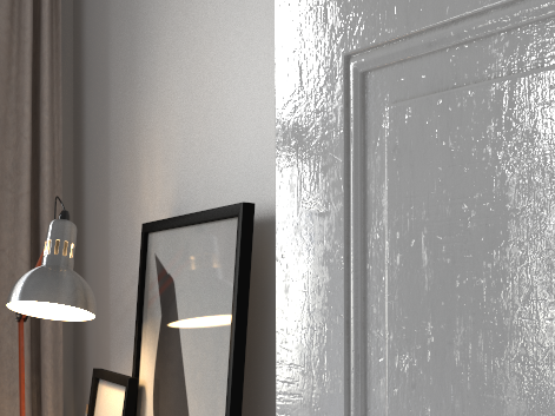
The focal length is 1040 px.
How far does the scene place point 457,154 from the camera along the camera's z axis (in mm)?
889

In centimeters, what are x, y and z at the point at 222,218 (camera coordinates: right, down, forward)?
(-8, 2, 156)

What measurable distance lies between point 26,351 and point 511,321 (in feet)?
5.95

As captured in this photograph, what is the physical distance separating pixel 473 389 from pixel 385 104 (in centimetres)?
28

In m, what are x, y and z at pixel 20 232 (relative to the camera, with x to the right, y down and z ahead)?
(-0.62, 0.06, 2.47)

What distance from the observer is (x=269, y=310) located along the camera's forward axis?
152 cm

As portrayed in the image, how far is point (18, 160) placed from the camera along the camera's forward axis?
2.50 metres

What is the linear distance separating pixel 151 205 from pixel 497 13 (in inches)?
50.1

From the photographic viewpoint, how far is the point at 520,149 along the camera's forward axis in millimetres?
831

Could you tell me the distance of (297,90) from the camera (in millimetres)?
1092

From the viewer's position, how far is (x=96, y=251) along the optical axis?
8.03 ft

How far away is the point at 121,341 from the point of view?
2227 mm

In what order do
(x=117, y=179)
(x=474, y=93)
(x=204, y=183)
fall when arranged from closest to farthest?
(x=474, y=93) → (x=204, y=183) → (x=117, y=179)

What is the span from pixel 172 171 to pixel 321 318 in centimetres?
95

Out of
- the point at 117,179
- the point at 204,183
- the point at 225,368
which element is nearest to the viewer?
the point at 225,368

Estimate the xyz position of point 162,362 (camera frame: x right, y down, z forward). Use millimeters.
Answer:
(-198, 264, 1769)

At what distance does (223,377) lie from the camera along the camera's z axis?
150cm

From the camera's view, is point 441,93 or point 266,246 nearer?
point 441,93

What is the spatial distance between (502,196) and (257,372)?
78 cm

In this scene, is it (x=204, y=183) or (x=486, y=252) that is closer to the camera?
(x=486, y=252)

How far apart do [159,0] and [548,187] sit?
1356 mm

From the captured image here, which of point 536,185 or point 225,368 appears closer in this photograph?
point 536,185

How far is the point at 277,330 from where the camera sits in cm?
110
